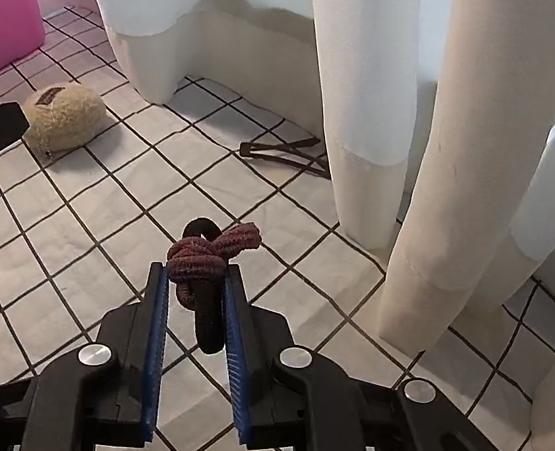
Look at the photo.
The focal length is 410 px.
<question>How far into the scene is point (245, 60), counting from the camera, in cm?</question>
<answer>Somewhere near 31.4 centimeters.</answer>
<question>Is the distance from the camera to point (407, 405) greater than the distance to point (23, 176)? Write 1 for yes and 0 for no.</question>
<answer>0</answer>
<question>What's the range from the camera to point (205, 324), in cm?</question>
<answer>I'd estimate 11.7 centimeters.</answer>
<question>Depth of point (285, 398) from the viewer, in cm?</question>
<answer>It's about 7.5 centimeters away.</answer>
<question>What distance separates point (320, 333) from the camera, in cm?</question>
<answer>Roughly 22.3 centimeters from the viewpoint.</answer>
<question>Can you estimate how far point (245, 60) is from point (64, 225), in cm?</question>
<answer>Best guess: 19.4 centimeters.</answer>
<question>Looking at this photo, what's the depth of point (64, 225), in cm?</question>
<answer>That's 25.0 centimeters.</answer>
